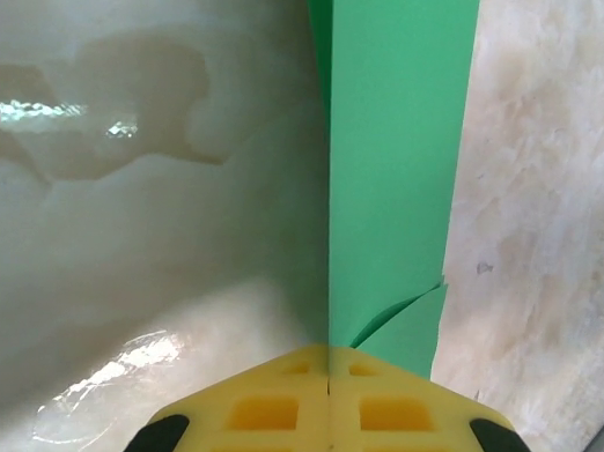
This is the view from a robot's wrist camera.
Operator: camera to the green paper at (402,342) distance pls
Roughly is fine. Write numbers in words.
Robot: one hundred thirty-two millimetres
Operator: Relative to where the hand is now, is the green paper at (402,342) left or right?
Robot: right
